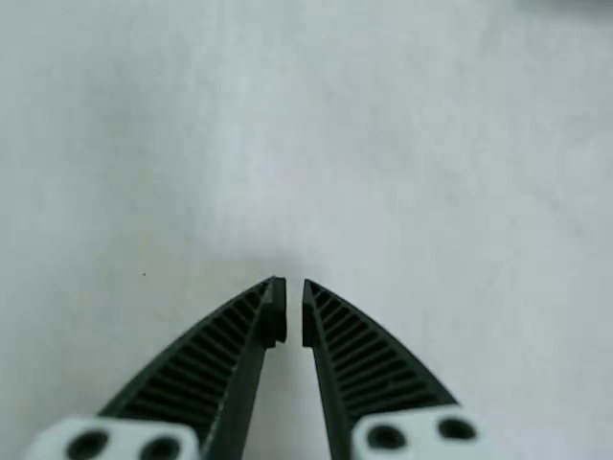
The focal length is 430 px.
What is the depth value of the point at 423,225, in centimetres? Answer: 13.7 centimetres
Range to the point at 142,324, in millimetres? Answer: 152 millimetres
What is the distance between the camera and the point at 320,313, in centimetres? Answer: 11.2 centimetres
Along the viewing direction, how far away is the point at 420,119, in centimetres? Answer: 14.2 centimetres
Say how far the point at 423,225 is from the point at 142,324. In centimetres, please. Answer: 10.2 centimetres
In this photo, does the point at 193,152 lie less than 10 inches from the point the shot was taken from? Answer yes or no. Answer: yes
